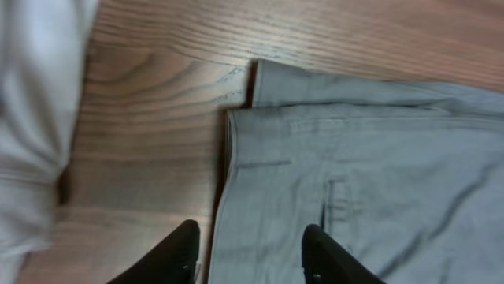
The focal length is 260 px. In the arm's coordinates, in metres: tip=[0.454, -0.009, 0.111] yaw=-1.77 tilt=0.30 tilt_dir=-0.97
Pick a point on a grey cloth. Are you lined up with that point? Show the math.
Grey cloth: at (375, 152)
Spot straight below the gripper: (221, 150)
Error right in the image: about 0.136 m
Error up in the image: about -0.006 m
Image right, in the arm's axes = (cos(yaw), sin(yaw)) = (cos(-1.77), sin(-1.77)) = (-0.198, -0.980)
Image up, in the arm's axes = (-sin(yaw), cos(yaw)) = (0.980, -0.198)
Move = error right * image right + error up * image up = 0.136 * (-0.198, -0.980) + (-0.006) * (0.980, -0.198) = (-0.033, -0.132) m
Target = tip + move = (0.454, -0.009) + (-0.033, -0.132) = (0.421, -0.141) m
Length of the move = sqrt((-0.033)^2 + (-0.132)^2) = 0.136 m
Lined up (within 0.02 m)? 0.136 >= 0.02, so no
